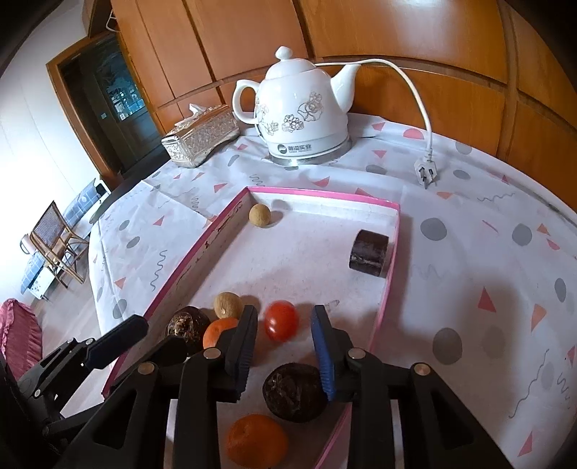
proximity winner the spot at (155, 379) vs the spot at (363, 345): the spot at (155, 379)
the small tan ball at (259, 215) vs the silver tissue box at (200, 143) closest: the small tan ball
distance from the white kettle at (302, 115) to the small tan ball at (259, 215): 6.3 in
the dark cane stub at (369, 254) z distance from camera: 6.3 in
the spot at (248, 86) z distance from camera: 11.8 in
nearest pick (the spot at (203, 242), the white kettle at (302, 115)): the spot at (203, 242)
camera-to-spot at (121, 179) distance: 77.4 in
the spot at (473, 225) camera depth: 6.8 in
